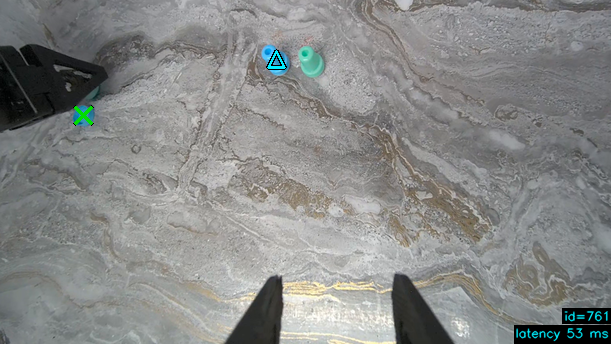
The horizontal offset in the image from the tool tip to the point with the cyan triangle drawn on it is 2.9 inches left.
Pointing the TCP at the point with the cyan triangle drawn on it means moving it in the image up.
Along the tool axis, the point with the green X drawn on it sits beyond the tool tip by 10.5 inches.
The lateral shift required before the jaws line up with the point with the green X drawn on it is 13.6 inches left.
